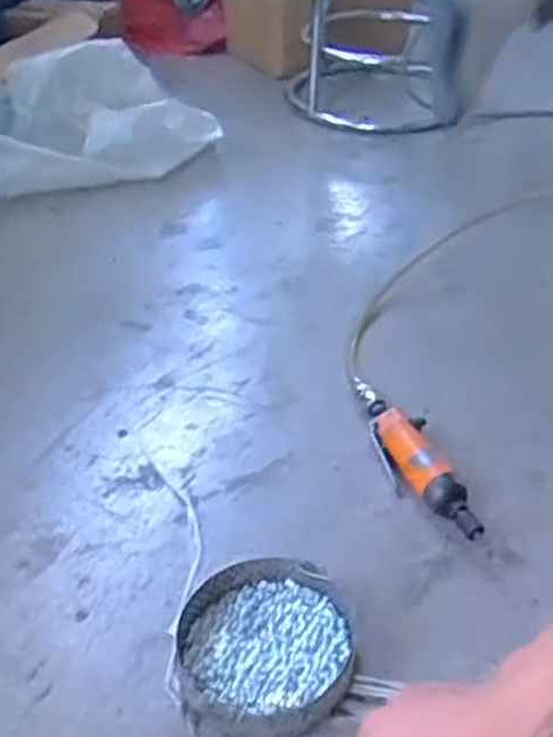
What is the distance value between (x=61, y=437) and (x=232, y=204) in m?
0.563

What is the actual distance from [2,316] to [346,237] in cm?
49.7

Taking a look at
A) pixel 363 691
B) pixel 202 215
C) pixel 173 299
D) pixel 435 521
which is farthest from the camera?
pixel 202 215

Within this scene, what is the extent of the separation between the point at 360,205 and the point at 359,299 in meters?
0.280

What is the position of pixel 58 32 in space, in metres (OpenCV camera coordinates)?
(-0.465, -0.721, 1.755)

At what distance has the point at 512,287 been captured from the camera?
108.7 cm

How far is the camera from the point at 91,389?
3.062 feet

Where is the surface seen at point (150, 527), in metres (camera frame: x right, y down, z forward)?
(-0.117, 0.149, 0.766)

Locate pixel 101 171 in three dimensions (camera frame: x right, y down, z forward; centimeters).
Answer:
(-28.1, -31.9, 131.9)

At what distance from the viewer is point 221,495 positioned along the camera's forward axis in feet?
2.614

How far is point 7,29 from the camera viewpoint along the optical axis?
188.9 cm

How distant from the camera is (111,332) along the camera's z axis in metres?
1.019

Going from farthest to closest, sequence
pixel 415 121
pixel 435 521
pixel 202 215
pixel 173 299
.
pixel 415 121
pixel 202 215
pixel 173 299
pixel 435 521

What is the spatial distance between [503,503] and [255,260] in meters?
0.550

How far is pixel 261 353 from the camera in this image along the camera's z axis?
0.978m

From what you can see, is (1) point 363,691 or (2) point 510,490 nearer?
(1) point 363,691

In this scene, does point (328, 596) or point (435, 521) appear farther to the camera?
point (435, 521)

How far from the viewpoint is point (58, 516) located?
0.782m

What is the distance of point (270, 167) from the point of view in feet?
4.554

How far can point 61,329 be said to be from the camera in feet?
3.346

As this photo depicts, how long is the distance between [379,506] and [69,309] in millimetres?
503

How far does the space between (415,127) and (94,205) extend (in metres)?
0.631

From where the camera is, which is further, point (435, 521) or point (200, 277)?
point (200, 277)
